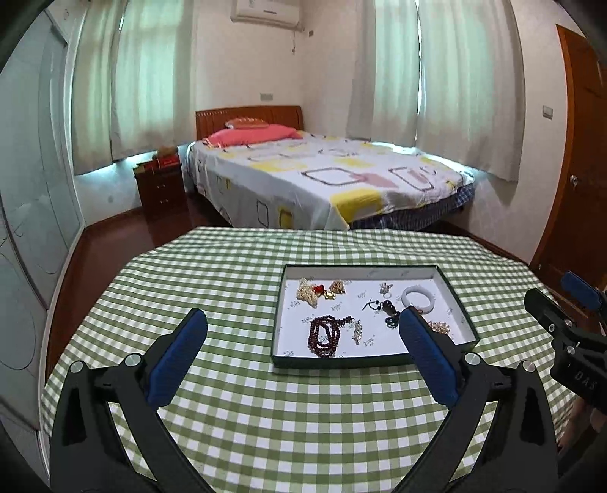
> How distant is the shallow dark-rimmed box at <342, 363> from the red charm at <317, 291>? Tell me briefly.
Roughly 0.168 m in a straight line.
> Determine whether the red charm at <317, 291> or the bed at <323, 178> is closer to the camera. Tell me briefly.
The red charm, it seems.
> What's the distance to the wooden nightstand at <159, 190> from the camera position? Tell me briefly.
It's roughly 1.785 m from the lens.
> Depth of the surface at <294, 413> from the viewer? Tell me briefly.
Estimated at 0.239 m.
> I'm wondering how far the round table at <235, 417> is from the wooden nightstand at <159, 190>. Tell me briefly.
2.101 m
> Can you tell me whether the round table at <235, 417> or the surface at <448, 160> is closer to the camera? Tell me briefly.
The round table at <235, 417> is nearer the lens.
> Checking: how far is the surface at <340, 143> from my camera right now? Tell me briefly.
1.957 m, roughly.
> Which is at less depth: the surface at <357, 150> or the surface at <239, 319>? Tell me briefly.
The surface at <239, 319> is the nearer one.
